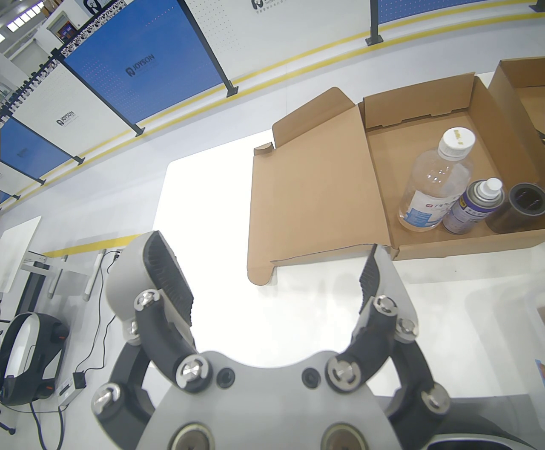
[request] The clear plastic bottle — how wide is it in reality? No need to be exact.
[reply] Looks like 65mm.
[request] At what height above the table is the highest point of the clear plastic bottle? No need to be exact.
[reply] It reaches 184mm.
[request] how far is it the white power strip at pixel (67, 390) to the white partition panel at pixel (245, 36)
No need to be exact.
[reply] Looks like 3249mm.
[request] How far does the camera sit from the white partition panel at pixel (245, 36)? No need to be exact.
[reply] 1811mm, roughly.
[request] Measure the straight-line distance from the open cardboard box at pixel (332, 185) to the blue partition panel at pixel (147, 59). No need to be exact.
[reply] About 2705mm, straight-line.
